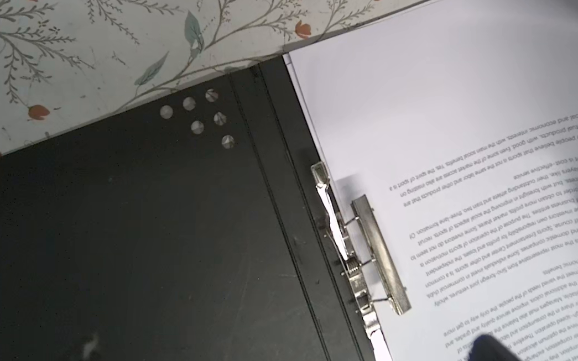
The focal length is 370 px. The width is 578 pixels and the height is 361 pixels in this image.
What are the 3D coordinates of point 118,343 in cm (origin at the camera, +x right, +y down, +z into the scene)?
(-10.1, 8.9, 23.0)

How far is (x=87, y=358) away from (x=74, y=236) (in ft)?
0.517

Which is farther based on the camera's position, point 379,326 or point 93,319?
point 379,326

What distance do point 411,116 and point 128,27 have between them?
0.640 feet

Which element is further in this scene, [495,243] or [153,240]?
[495,243]

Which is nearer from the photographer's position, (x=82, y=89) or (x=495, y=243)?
(x=82, y=89)

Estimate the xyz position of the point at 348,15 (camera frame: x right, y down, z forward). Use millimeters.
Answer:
(41, -108, 250)

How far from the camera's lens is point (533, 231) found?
265mm

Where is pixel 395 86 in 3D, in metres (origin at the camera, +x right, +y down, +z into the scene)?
(0.073, -0.061, 0.251)

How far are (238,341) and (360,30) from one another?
20.6 cm

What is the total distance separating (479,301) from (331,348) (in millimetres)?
105

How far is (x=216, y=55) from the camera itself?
23.9 centimetres

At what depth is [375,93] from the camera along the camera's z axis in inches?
9.83

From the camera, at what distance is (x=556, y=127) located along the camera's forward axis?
0.269m

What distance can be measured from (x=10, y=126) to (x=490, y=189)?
313mm

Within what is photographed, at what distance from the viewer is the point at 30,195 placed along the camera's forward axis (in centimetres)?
22.3

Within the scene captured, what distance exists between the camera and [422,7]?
0.838 ft

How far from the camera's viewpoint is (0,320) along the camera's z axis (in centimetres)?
22.2

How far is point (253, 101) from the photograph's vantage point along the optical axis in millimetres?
240

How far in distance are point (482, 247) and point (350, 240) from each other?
3.63 inches

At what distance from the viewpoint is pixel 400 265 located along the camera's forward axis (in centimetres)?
25.2
